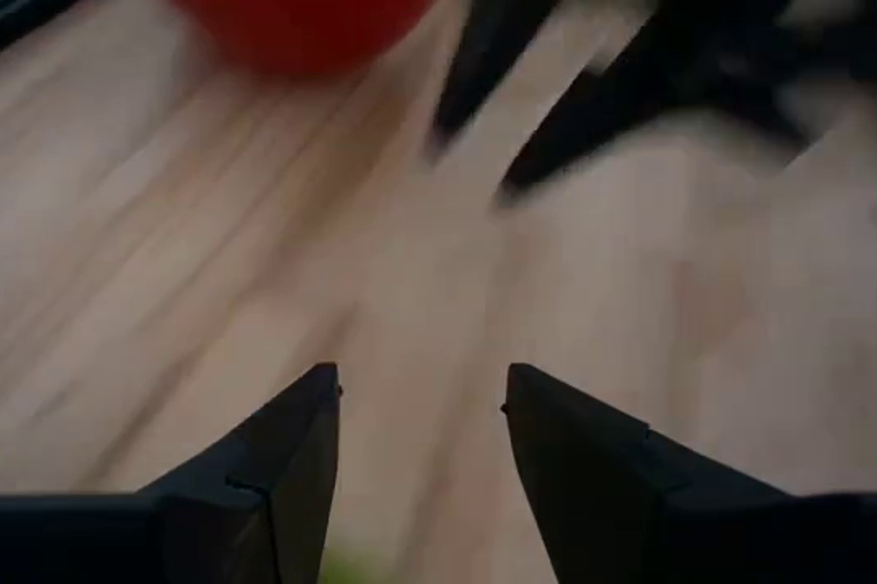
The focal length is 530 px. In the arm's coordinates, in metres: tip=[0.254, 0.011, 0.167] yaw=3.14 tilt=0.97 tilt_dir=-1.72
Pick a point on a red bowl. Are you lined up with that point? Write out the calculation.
Red bowl: at (292, 38)
Going straight down, the gripper lands at: (328, 544)
Offset right in the image ~ -0.051 m
Offset up in the image ~ 0.277 m
Image right, in the arm's axes = (cos(yaw), sin(yaw)) = (cos(3.14), sin(3.14)) = (-1.000, 0.002)
Image up, in the arm's axes = (-sin(yaw), cos(yaw)) = (-0.002, -1.000)
Move = offset right * image right + offset up * image up = -0.051 * (-1.000, 0.002) + 0.277 * (-0.002, -1.000) = (0.050, -0.277) m
Goal = tip + move = (0.254, 0.011) + (0.050, -0.277) = (0.304, -0.266) m
Length of the move = sqrt(0.050**2 + (-0.277)**2) = 0.281 m
Lined up (within 0.02 m)? 0.281 >= 0.02, so no
